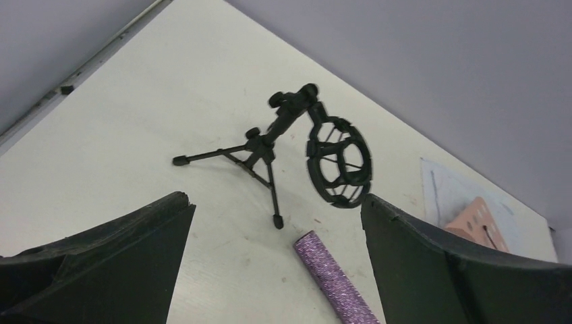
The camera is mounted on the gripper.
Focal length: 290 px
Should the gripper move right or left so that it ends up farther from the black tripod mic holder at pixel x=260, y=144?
Right.
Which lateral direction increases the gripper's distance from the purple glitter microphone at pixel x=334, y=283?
Left.
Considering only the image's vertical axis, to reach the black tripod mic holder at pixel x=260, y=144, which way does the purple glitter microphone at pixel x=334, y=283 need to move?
Up.
